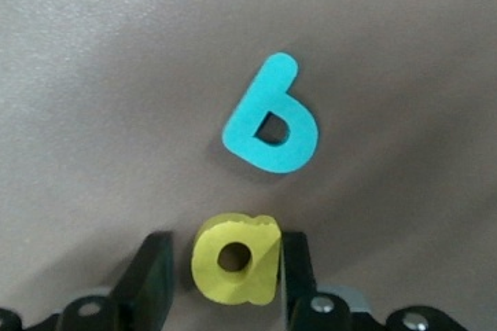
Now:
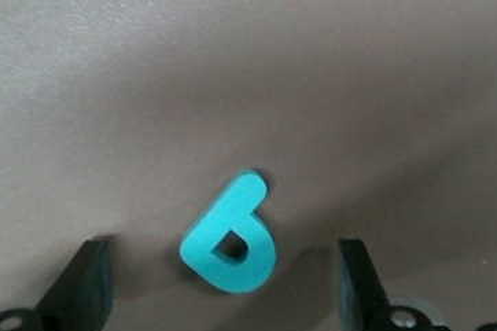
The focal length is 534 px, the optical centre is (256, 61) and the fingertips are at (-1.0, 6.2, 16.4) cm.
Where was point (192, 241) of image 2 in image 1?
[232, 125]
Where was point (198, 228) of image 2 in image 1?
[237, 113]
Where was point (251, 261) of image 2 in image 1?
[294, 138]
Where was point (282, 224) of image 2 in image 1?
[318, 101]
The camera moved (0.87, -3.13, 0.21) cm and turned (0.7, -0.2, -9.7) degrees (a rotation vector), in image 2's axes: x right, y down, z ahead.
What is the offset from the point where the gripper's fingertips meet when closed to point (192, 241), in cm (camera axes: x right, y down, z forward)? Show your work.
Match in image 1: (232, 125)
Lens distortion: small
Corrected for the turn = (232, 125) rotated by (-0.7, 0.2, 9.7) degrees = (223, 127)
Disparity in y = 127 − 241 = -114 px
Pixels from centre = 127 − 61 = 66 px
Depth = (focal length × move down − pixels from centre × move ahead) ÷ disparity = (534 × (-3.13) − 66 × 0.21) ÷ (-114) = (-1671.42 − 13.86) ÷ (-114) = -1685.28 ÷ (-114) = 14.8 cm
Right of the camera = (x − centre x) × depth ÷ focal length = (192 − 256) × 14.8 ÷ 534 = -1.8 cm
Down from the camera = (y − centre y) × depth ÷ focal length = (241 − 61) × 14.8 ÷ 534 = 5.0 cm
Offset = (right, down, depth) − fingertips = (-1.8, 5.0, 14.8) − (-1.0, 6.2, 16.4) = (-0.8, -1.2, -1.6) cm
If I closed now, would that point be between the fingertips? maybe
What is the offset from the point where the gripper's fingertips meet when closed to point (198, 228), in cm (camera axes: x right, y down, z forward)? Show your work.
Match in image 1: (237, 113)
Lens distortion: small
Corrected for the turn = (237, 113) rotated by (-0.7, 0.2, 9.7) degrees = (230, 116)
Disparity in y = 116 − 228 = -112 px
Pixels from centre = 116 − 61 = 55 px
Depth = (focal length × move down − pixels from centre × move ahead) ÷ disparity = (534 × (-3.13) − 55 × 0.21) ÷ (-112) = (-1671.42 − 11.55) ÷ (-112) = -1682.97 ÷ (-112) = 15.0 cm
Right of the camera = (x − centre x) × depth ÷ focal length = (198 − 256) × 15.0 ÷ 534 = -1.6 cm
Down from the camera = (y − centre y) × depth ÷ focal length = (228 − 61) × 15.0 ÷ 534 = 4.7 cm
Offset = (right, down, depth) − fingertips = (-1.6, 4.7, 15.0) − (-1.0, 6.2, 16.4) = (-0.6, -1.5, -1.4) cm
If I closed now, would that point be between the fingertips? maybe
